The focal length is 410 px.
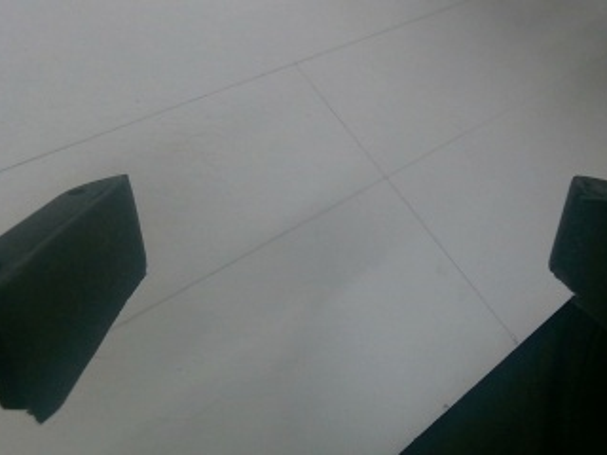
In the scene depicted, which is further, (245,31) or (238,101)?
(245,31)

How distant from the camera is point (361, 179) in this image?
0.220 m

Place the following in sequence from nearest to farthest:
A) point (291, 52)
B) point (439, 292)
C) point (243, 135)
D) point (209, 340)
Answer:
point (209, 340) < point (439, 292) < point (243, 135) < point (291, 52)

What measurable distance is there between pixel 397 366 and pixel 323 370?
3.3cm

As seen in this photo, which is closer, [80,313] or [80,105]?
[80,313]

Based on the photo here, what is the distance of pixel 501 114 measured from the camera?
0.841 feet

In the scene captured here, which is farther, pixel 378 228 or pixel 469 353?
pixel 378 228

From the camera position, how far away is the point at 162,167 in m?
0.205

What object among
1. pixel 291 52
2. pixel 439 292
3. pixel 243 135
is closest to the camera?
pixel 439 292

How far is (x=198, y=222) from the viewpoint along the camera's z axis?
19.5cm

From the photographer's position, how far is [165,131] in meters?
0.214

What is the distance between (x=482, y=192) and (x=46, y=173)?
22.4cm

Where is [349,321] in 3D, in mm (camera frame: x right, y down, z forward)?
(21, 43, 186)

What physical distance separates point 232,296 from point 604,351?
18.6 cm

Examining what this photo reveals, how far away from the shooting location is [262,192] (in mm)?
207

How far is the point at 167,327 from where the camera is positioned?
0.567 feet

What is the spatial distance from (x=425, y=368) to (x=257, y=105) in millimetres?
162

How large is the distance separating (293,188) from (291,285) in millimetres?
52

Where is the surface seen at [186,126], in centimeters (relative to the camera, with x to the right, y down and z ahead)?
(-6.1, -5.3, 21.8)

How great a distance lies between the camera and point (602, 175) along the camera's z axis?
0.815 ft

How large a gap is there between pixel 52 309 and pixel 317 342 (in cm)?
13.0

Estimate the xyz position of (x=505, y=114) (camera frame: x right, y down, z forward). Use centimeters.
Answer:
(12.9, -7.2, 25.7)

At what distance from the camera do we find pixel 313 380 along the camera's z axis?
17.2 cm
